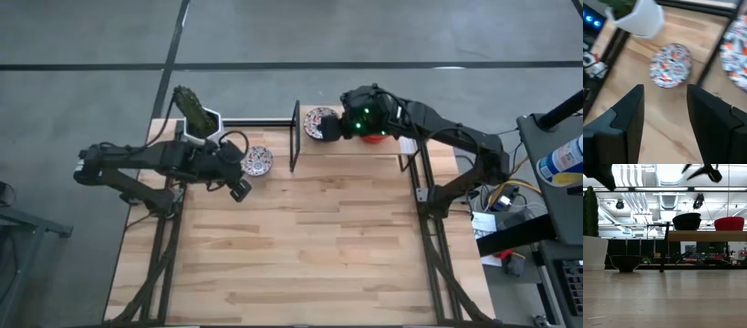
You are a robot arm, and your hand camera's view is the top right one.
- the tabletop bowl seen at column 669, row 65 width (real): 11.2 cm
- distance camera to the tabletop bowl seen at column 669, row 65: 51.5 cm
